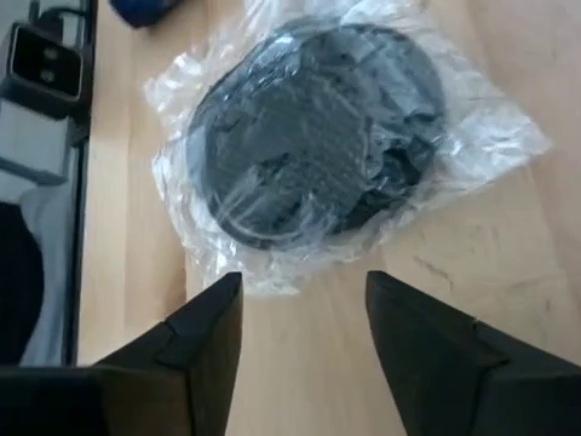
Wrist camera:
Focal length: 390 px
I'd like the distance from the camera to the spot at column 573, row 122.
11.1 centimeters
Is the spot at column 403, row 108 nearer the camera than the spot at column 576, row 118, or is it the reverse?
the spot at column 576, row 118
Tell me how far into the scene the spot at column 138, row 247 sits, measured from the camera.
20.2 centimeters
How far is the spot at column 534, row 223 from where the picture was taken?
11.1 centimeters
